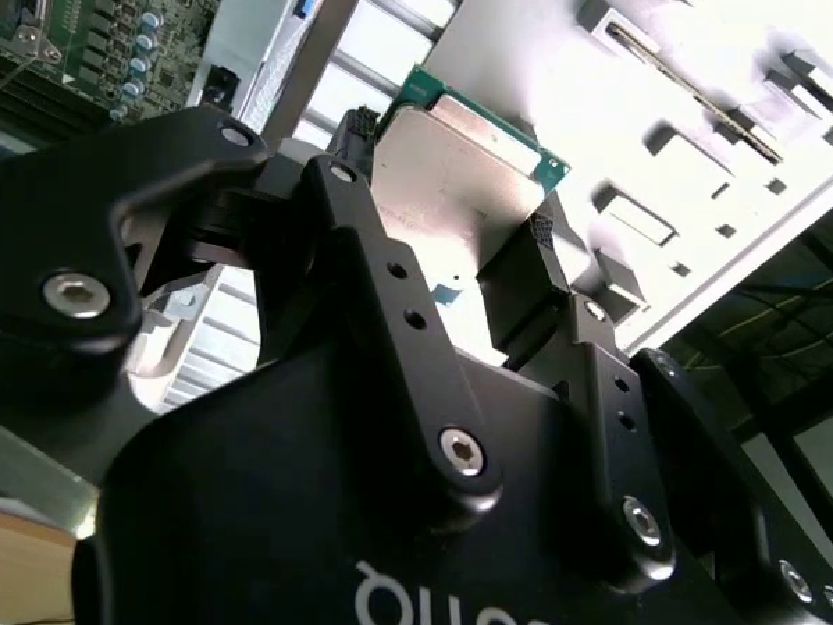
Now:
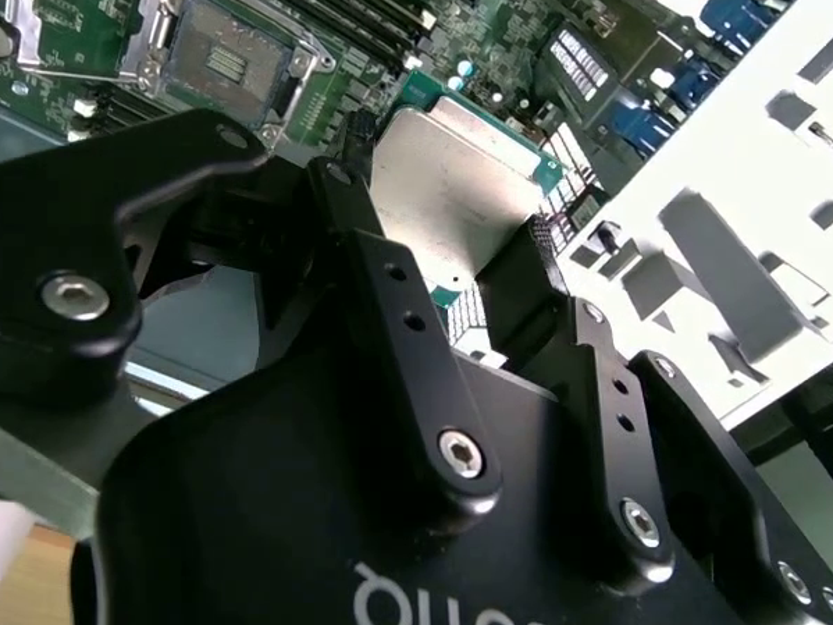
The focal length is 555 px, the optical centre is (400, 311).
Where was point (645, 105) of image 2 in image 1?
out of view
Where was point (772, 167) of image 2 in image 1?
[591, 83]
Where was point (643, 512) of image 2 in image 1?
on the gripper
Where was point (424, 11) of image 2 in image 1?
out of view
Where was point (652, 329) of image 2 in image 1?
hidden
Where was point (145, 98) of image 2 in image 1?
out of view
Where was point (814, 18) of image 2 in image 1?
out of view
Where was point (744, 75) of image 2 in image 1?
out of view
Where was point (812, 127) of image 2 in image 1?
[613, 29]
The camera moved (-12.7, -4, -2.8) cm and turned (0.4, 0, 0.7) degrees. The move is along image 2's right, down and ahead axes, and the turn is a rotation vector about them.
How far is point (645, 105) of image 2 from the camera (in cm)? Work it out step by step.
In image 1: out of view, so can't triangulate
Depth by eye ≈ 20.4 cm
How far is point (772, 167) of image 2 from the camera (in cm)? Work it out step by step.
In image 1: (591, 83)
Lens distortion: small
Without the rotation = (591, 83) rotated by (-0.4, 0, -0.7) degrees = (588, 85)
Disparity in x = 588 - 772 = -184 px
Pixels from centre = 588 - 400 = 188 px
Depth = (focal length · move right - pixels from centre · move ahead) / disparity = (555 · (-12.7) - 188 · (-2.8)) / (-184) = (-7048.5 - (-526.4)) / (-184) = -6522.1 / (-184) = 35.4 cm
